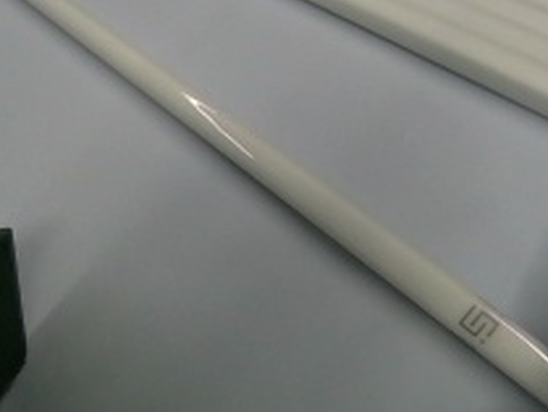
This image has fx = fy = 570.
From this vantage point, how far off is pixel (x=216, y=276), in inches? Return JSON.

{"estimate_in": 4.0}

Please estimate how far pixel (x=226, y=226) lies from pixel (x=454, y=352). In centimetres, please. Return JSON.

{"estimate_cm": 4.6}

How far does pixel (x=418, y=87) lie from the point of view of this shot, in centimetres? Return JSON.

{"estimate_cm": 12.3}

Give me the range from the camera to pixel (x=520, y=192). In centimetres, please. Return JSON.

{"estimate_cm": 11.2}

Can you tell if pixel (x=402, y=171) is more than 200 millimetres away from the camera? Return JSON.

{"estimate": false}

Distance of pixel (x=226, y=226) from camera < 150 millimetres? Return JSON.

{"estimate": true}

